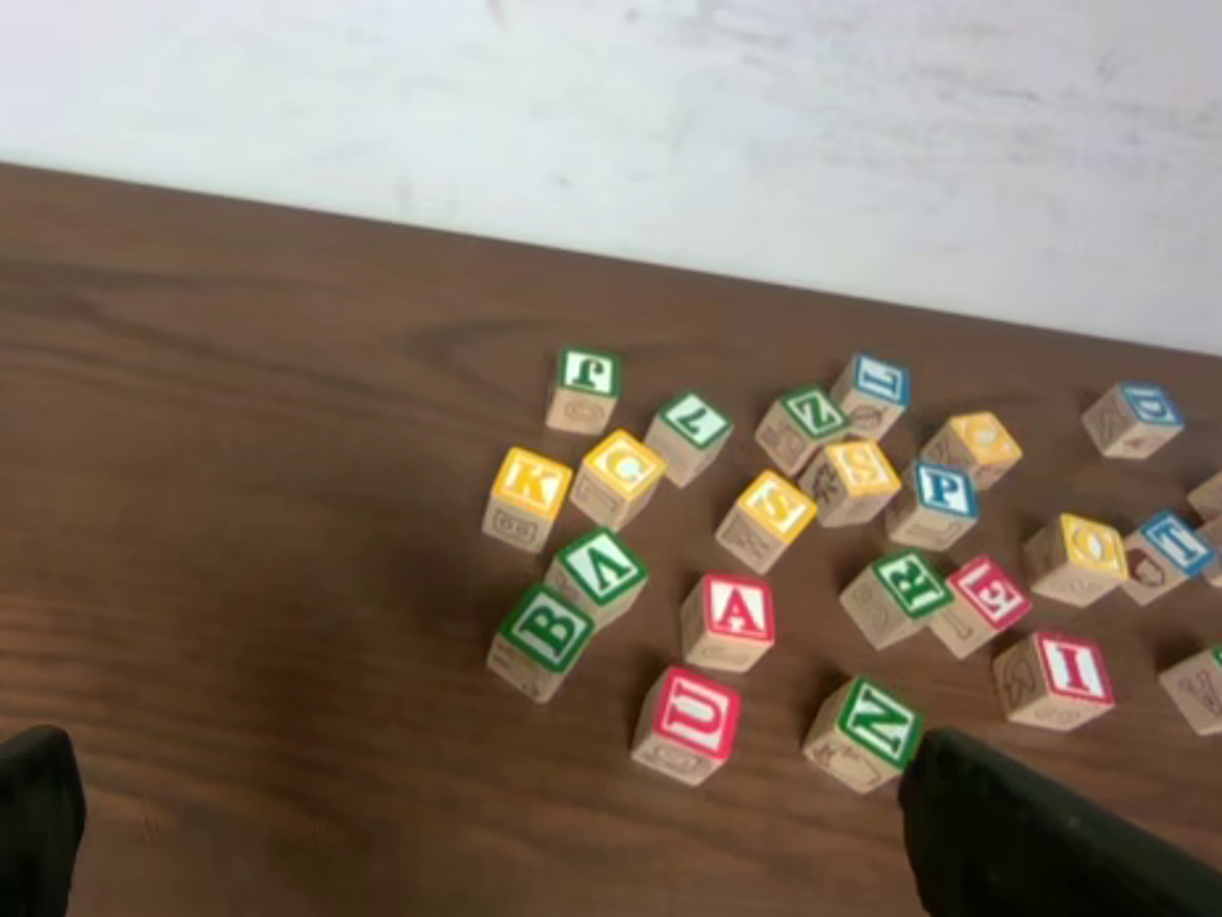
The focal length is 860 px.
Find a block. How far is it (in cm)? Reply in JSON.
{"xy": [693, 710], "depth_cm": 32.7}
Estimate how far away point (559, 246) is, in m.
0.530
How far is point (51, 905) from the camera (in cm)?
9.1
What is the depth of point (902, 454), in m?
0.466
